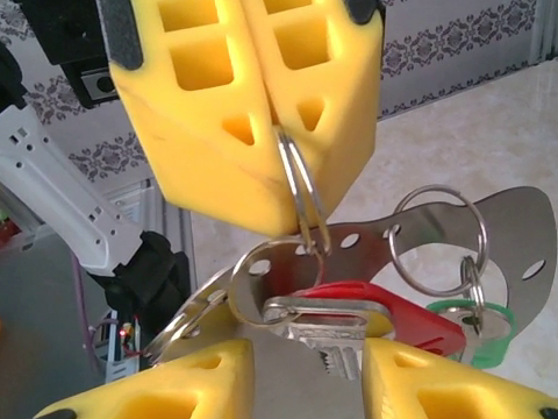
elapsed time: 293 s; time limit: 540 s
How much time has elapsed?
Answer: 293 s have elapsed.
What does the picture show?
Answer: Yellow gripper fingers are near some keys with coloured tags and metal rings, beside a perforated metal strip.
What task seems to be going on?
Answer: The robot seems to be handling a set of keys by their ring.
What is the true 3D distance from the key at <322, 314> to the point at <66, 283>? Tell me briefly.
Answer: Straight line: 0.729 meters.
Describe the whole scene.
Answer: Yellow gripper fingers are at the top and bottom of the view, with metal rings and keys with red and green tags between them. A curved metal strip with holes lies behind the keys on a pale surface. To the left is a white and black robot arm, and patterned tiles are in the background.
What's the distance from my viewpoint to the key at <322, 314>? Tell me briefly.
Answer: It's about 0.100 meters away.
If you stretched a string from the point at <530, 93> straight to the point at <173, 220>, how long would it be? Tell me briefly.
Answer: Somewhere around 0.642 meters.
